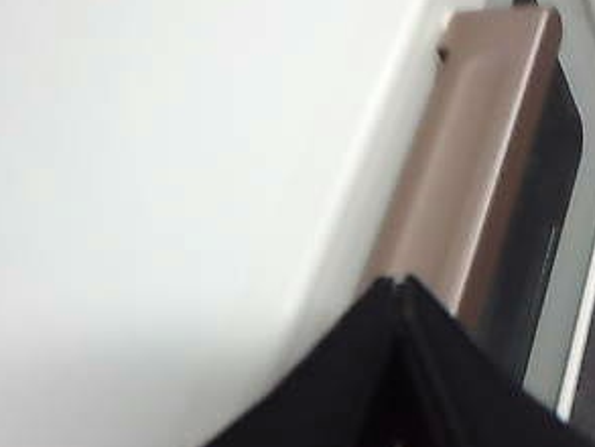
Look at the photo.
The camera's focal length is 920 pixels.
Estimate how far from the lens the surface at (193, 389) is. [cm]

14.5cm

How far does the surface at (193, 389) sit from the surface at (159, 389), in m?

0.006m

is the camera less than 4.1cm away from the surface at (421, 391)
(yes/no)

No

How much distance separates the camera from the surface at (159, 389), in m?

0.148m

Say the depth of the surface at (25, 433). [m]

0.155m

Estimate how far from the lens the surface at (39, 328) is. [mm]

166mm

